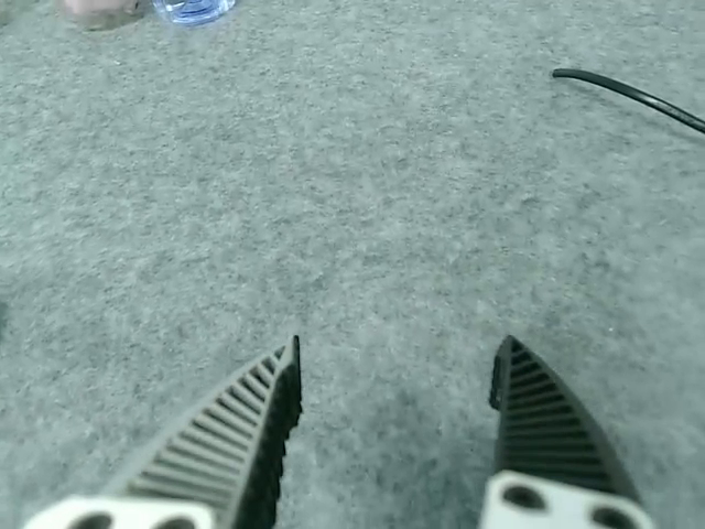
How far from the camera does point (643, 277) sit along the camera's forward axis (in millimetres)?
218

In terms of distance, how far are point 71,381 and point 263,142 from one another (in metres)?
0.157

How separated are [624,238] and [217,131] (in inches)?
8.86

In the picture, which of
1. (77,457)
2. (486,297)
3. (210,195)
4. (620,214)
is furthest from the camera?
(210,195)

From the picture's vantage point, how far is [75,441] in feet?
0.623

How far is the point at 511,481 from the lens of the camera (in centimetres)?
7.7

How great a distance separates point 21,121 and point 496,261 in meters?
0.300

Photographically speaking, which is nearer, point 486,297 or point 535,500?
point 535,500

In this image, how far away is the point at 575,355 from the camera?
0.198m

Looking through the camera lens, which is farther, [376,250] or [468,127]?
[468,127]

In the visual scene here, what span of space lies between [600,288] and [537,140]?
9.8cm

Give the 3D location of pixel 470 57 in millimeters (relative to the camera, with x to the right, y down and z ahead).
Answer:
(78, -135, 324)

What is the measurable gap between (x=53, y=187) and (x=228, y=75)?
0.129 meters

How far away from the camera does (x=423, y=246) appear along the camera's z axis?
23.5 cm

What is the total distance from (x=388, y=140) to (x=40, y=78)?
0.814 ft

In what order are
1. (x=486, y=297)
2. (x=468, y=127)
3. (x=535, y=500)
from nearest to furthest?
1. (x=535, y=500)
2. (x=486, y=297)
3. (x=468, y=127)

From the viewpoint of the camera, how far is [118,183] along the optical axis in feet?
0.897

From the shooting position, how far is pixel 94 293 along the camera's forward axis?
0.229 meters

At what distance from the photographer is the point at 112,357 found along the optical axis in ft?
0.689

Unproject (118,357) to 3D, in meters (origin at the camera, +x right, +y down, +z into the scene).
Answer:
(-0.098, 0.039, 0.210)

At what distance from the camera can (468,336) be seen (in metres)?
0.206

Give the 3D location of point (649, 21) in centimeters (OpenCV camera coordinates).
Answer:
(20.4, -16.7, 33.9)

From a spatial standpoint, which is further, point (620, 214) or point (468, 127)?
point (468, 127)
